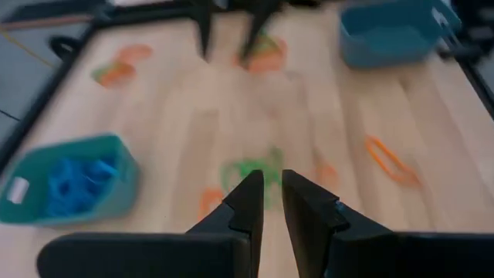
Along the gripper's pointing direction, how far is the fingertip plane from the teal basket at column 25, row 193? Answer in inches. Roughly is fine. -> About 7 inches.
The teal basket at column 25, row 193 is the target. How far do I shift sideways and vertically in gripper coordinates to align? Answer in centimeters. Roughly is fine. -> Left by 31 centimeters and down by 12 centimeters.
